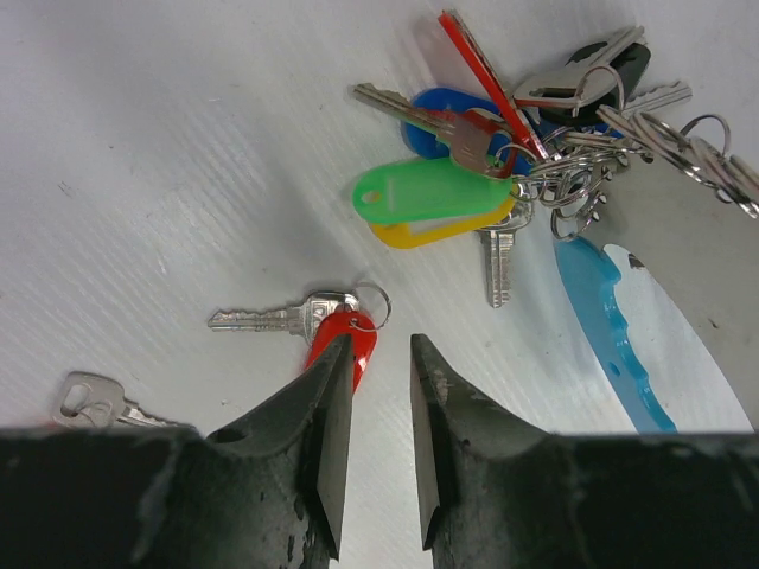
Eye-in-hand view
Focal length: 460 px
Depth-wise, along the approach, the red-tagged key seen at (x=340, y=323) lies in front of the fingers by 1.5 centimetres.
Relative to my fingers, the red-tagged key seen at (x=340, y=323) is on my left.
Moving straight along its axis, the tool tip reaches the level of the toothed metal key seen at (x=301, y=319) after 1.6 centimetres.
The sideways correction needed to align the end effector with the toothed metal key seen at (x=301, y=319) is 2.8 centimetres left.
